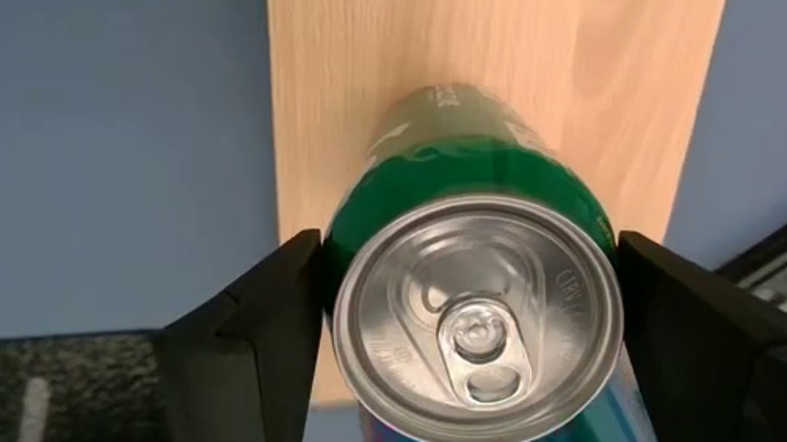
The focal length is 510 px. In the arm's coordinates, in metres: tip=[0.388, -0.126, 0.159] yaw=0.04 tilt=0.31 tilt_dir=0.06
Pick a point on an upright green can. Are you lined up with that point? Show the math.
Upright green can: at (471, 276)
Where the gripper would land: (474, 256)
Offset right in the picture ≈ -0.008 m
Offset up in the picture ≈ 0.007 m, after correcting for the viewing angle (in raw pixels, the point is below the landing spot)
Picture right, in the arm's axes = (cos(yaw), sin(yaw)) = (cos(0.04), sin(0.04)) = (0.999, 0.040)
Picture up, in the arm's axes = (-sin(yaw), cos(yaw)) = (-0.040, 0.999)
Move = offset right * picture right + offset up * picture up = -0.008 * (0.999, 0.040) + 0.007 * (-0.040, 0.999) = (-0.008, 0.007) m
Goal = tip + move = (0.388, -0.126) + (-0.008, 0.007) = (0.380, -0.119) m
Distance to move = sqrt((-0.008)^2 + 0.007^2) = 0.011 m
Lined up (within 0.02 m)? 0.011 < 0.02, so yes
